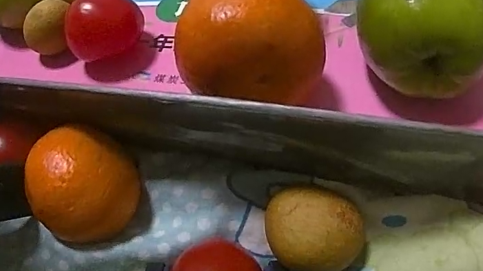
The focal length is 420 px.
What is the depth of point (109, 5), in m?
0.14
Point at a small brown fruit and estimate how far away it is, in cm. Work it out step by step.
Location: (315, 231)
Endpoints: (264, 214), (365, 249)
Size in the image = sqrt((365 - 264)^2 + (249 - 214)^2) = 107 px
True size ≈ 2.8 cm
Distance = focal length * true size / size in the image = 420 * 2.8 / 107 = 11.0 cm
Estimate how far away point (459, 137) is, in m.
0.08
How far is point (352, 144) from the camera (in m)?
0.10
